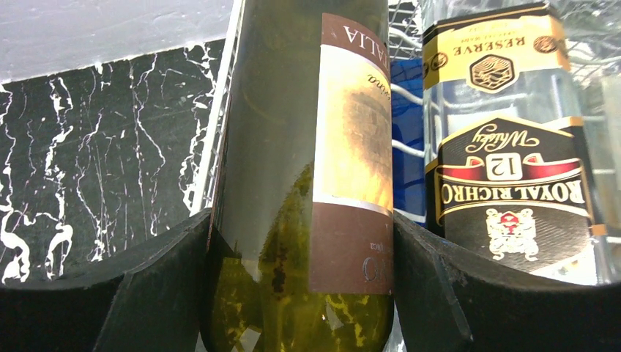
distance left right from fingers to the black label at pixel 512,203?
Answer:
right by 8.4 centimetres
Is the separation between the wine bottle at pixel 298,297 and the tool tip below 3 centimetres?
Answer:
no
